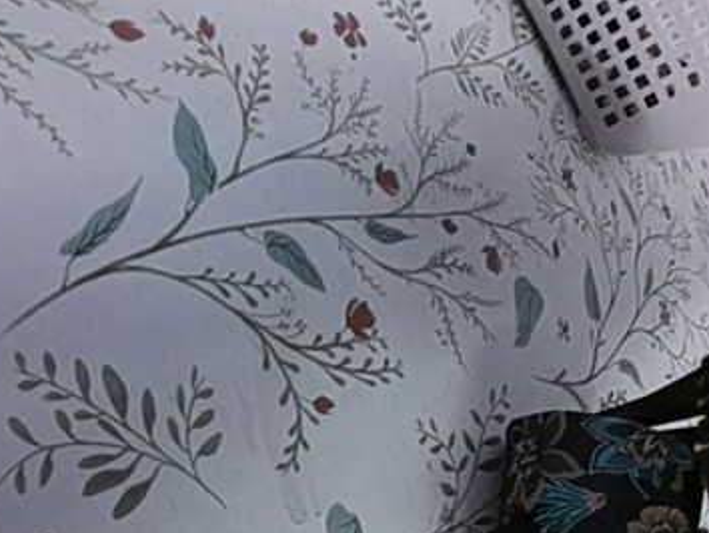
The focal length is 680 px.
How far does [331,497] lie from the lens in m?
0.169

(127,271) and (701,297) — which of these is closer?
(127,271)

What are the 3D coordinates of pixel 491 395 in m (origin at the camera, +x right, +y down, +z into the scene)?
(0.047, 0.044, 0.227)

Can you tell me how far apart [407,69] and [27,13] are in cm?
14.7

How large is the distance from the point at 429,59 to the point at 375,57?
35mm

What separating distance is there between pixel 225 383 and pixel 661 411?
14.3 centimetres

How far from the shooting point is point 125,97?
16.6cm

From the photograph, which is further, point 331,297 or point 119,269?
point 331,297

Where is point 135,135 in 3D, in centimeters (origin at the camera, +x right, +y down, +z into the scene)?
(-5.5, -3.3, 16.4)

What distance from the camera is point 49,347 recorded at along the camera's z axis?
5.23 inches

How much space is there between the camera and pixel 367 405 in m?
0.188

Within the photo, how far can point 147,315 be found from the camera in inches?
5.96

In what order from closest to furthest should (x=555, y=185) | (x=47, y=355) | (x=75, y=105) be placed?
(x=47, y=355), (x=75, y=105), (x=555, y=185)

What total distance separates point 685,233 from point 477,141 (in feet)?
0.788

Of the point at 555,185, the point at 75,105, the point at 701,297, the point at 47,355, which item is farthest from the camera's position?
the point at 701,297

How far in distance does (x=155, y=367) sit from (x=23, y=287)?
0.035 metres

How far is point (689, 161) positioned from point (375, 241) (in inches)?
15.70

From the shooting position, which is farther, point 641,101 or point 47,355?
point 641,101

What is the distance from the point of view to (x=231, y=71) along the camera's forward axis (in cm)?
19.4

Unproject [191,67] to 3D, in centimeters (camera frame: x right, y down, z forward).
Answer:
(-4.6, -5.6, 18.4)

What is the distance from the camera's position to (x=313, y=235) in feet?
0.639

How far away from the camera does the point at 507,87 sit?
0.311m

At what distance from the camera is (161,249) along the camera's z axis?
0.523 ft
